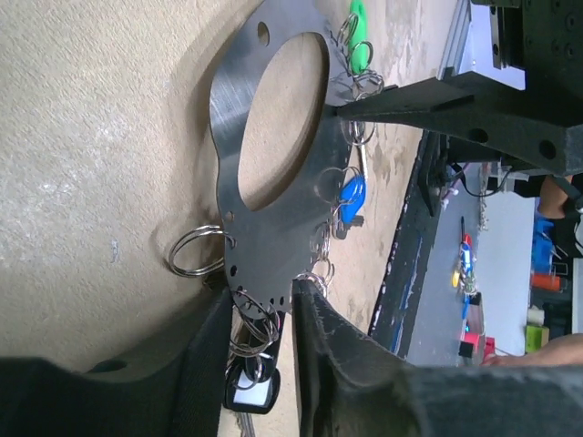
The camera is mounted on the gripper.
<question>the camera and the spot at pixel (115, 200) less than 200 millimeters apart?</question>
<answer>yes</answer>
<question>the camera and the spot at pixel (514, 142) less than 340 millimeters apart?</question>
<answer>yes</answer>
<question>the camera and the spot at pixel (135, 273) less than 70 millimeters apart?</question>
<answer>no</answer>
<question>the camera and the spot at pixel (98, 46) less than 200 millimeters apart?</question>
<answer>yes</answer>
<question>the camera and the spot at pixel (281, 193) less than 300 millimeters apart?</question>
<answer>yes</answer>
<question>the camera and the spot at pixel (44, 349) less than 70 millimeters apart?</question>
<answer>no</answer>
